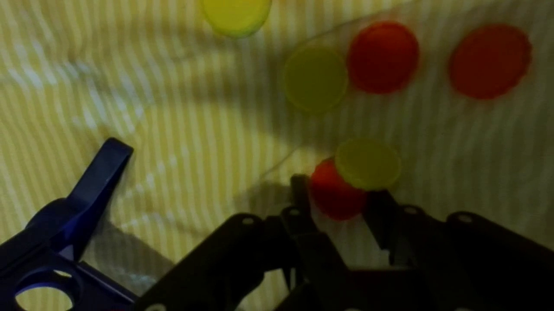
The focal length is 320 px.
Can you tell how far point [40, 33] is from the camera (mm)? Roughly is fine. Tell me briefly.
It's 163 millimeters away.
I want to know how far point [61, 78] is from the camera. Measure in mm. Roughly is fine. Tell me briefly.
The depth is 171 millimeters.
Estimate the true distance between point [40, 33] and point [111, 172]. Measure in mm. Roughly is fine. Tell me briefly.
About 80 millimeters apart.
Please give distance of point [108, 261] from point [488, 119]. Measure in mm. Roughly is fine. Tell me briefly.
Close to 235 millimeters.
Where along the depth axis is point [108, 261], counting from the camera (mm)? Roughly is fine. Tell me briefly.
208 millimeters, roughly.
